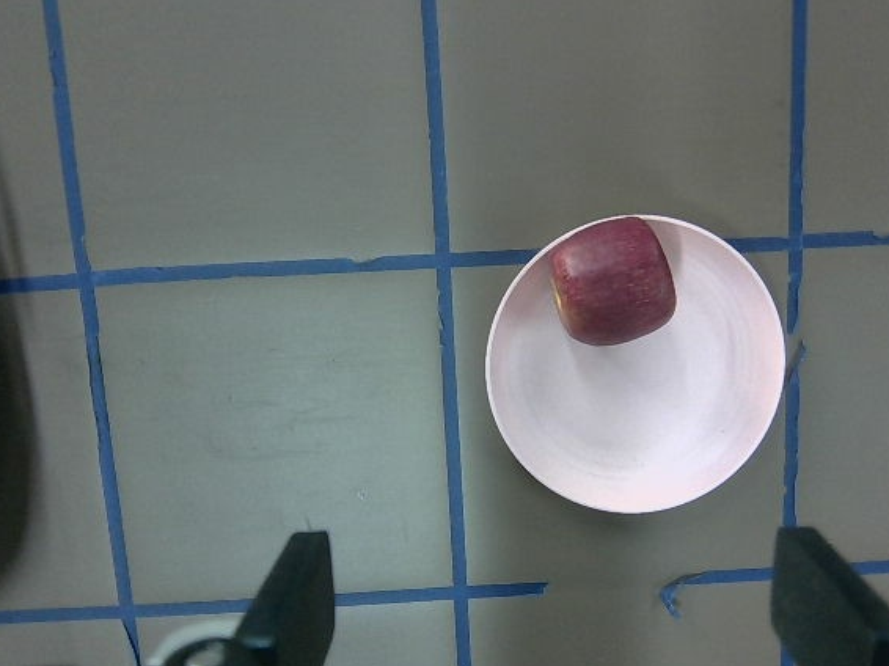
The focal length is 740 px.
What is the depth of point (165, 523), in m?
0.515
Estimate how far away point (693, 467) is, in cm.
50.4
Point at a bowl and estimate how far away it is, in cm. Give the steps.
Pixel: (630, 428)
Edges: (487, 390), (782, 340)
Apparent size = √((782 - 487)² + (390 - 340)²) = 299 px
True size ≈ 19.6 cm
Distance = focal length × true size / apparent size = 740 × 19.6 / 299 = 48.5 cm
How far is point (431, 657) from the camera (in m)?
0.536
